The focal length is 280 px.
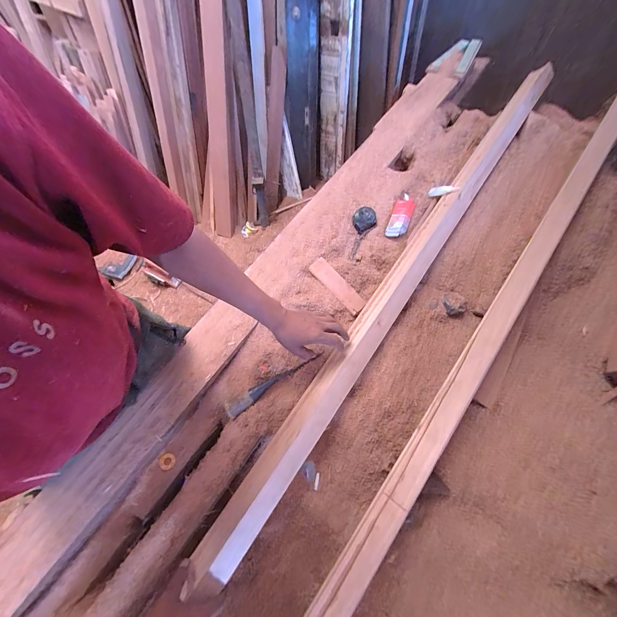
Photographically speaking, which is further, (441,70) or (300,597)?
(441,70)

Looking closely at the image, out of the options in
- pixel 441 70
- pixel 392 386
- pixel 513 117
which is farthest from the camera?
pixel 441 70

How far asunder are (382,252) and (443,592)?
744mm

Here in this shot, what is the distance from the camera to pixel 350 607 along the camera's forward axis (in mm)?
427

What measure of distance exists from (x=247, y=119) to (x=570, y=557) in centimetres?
198.5

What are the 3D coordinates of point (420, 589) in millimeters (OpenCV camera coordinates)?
(219, 552, 551)

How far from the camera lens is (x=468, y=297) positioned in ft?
2.46

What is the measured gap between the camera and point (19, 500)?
1.32 m

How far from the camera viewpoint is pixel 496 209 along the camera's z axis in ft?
2.75

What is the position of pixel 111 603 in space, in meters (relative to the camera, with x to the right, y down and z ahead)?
(-0.345, 0.516, 0.490)

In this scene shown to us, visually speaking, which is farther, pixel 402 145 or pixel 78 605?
pixel 402 145

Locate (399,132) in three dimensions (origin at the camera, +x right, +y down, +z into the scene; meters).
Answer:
(0.332, -0.645, 1.027)

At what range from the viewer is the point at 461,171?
3.063 ft

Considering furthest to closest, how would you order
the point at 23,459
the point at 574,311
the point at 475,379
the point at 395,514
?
the point at 574,311 > the point at 475,379 > the point at 395,514 > the point at 23,459

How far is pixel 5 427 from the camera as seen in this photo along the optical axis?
0.652 feet

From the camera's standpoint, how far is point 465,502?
574 millimetres

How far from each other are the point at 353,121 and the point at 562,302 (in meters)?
1.55

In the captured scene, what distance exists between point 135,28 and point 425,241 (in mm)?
1801

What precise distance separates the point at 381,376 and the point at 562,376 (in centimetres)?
43.4

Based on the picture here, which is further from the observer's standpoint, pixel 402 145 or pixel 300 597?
pixel 402 145

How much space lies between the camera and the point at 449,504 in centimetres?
58.4

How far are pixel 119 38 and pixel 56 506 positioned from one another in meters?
2.17

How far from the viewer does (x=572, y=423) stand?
1.945 ft
